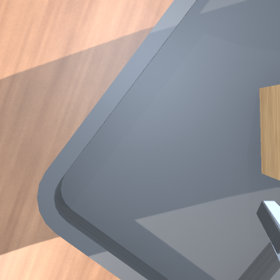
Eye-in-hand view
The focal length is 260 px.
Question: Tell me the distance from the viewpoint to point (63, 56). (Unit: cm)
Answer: 12.5 centimetres

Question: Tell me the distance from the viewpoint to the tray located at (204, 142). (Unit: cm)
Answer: 13.3 centimetres

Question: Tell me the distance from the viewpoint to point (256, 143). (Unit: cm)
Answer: 13.6 centimetres

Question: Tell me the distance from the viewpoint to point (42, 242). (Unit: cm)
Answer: 13.2 centimetres

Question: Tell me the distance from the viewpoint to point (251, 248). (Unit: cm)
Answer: 14.1 centimetres

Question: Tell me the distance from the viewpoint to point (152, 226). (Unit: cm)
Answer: 13.5 centimetres

